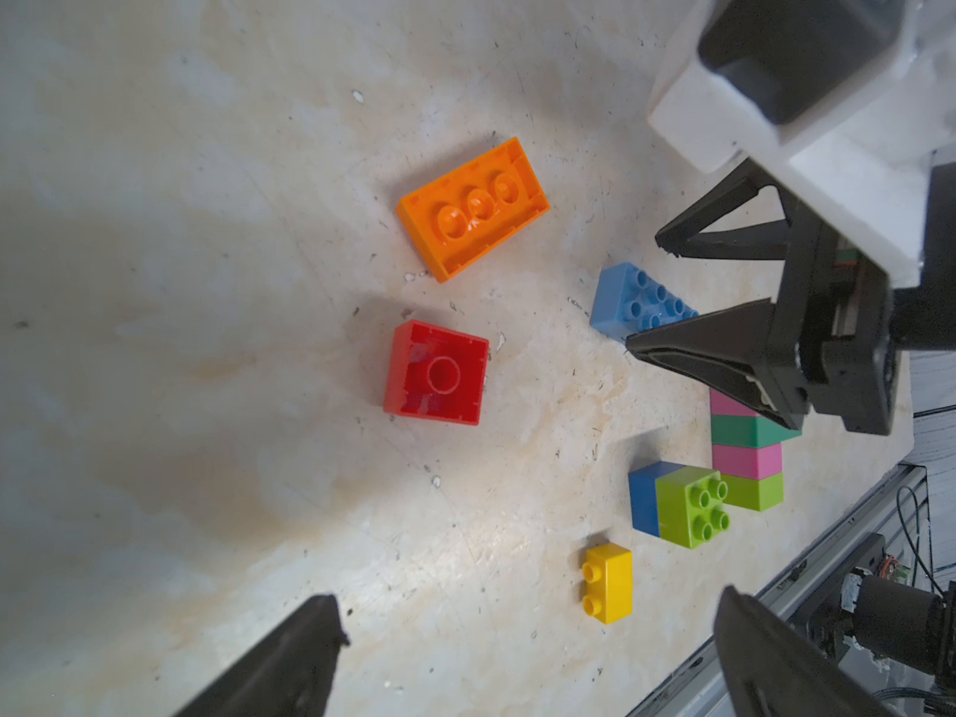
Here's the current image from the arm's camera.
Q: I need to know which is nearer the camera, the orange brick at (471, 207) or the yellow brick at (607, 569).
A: The orange brick.
